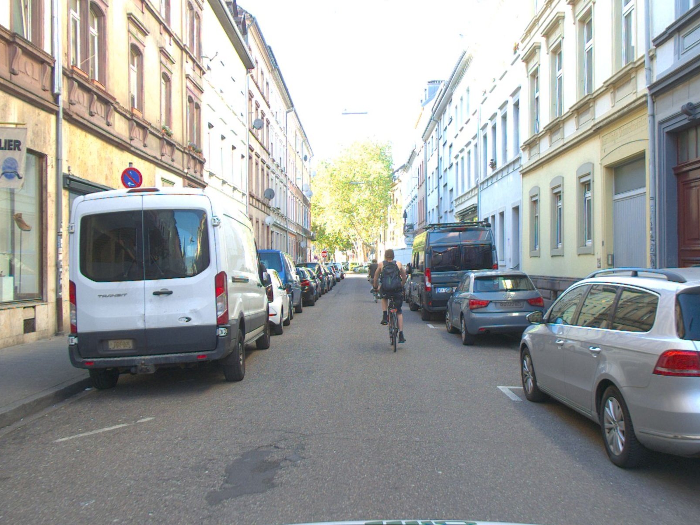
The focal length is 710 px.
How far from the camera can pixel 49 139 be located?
14.1 m

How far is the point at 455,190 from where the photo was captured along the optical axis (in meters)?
41.8

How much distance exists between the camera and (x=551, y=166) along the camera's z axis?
21.2 metres

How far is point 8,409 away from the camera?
785 centimetres

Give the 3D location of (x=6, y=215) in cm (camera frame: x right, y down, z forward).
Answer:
(-661, -87, 1396)

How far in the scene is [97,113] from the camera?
1664 cm

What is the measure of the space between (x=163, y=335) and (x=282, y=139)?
162 ft

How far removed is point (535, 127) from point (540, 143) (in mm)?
1495

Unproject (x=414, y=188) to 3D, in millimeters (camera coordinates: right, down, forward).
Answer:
(6710, -7295, 72845)

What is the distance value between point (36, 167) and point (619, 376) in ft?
39.3

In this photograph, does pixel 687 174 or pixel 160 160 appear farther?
pixel 160 160

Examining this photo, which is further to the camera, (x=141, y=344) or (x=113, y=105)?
(x=113, y=105)

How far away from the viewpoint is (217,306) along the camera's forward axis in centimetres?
890

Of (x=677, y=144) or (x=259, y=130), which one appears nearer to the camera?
(x=677, y=144)

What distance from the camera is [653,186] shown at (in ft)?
44.1

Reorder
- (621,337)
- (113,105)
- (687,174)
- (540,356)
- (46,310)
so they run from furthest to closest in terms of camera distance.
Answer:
(113,105), (46,310), (687,174), (540,356), (621,337)

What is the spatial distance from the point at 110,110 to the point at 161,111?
506 centimetres

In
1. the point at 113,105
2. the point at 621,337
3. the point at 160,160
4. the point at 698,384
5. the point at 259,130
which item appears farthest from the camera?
the point at 259,130

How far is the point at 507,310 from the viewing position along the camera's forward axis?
44.3ft

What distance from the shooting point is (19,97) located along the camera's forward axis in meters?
12.8

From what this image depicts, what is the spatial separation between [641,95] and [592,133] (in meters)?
2.97

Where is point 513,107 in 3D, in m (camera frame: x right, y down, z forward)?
(6.17, -5.57, 26.34)

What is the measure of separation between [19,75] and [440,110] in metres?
37.3
